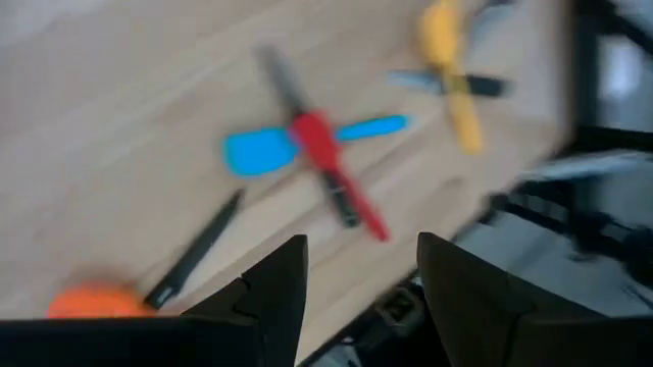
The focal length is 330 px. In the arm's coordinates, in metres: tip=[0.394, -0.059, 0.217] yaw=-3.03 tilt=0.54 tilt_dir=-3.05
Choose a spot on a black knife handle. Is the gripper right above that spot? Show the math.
Black knife handle: pixel (350, 218)
Where the gripper would land: (212, 134)
Error right in the picture ≈ 0.135 m
Error up in the picture ≈ -0.109 m
Picture right, in the arm's axes = (cos(yaw), sin(yaw)) = (cos(-3.03), sin(-3.03)) = (-0.994, -0.111)
Picture up, in the arm's axes = (-sin(yaw), cos(yaw)) = (0.111, -0.994)
Move = error right × picture right + error up × picture up = 0.135 × (-0.994, -0.111) + (-0.109) × (0.111, -0.994) = (-0.146, 0.093) m
New position = tip + move = (0.394, -0.059) + (-0.146, 0.093) = (0.248, 0.034) m
Distance to move = √((-0.146)² + 0.093²) = 0.173 m
Lined up (within 0.02 m)? 0.173 ≥ 0.02, so no
